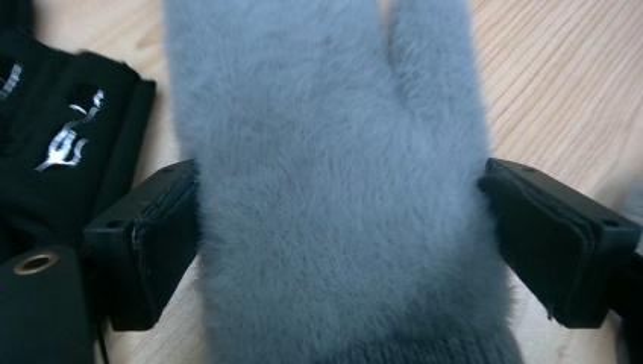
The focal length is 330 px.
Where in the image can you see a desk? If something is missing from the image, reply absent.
[561, 84]
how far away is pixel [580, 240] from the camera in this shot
About 61 mm from the camera.
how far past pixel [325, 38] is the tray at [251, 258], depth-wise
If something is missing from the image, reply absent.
absent
